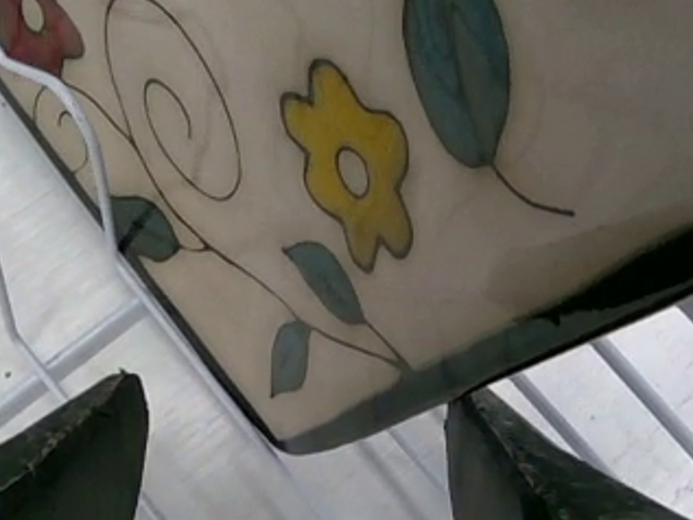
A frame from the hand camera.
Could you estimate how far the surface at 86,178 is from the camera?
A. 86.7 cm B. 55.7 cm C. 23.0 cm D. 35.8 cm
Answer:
C.
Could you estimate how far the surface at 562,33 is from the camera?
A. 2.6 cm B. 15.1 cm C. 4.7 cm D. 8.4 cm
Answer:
D.
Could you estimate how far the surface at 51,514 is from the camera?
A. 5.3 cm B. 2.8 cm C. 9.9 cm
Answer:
C.
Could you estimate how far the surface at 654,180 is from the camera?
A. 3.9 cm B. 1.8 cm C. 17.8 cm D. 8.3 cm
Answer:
D.
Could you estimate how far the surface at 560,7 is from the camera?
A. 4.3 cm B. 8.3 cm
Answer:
B.
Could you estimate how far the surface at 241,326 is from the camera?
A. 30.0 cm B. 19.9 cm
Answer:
B.
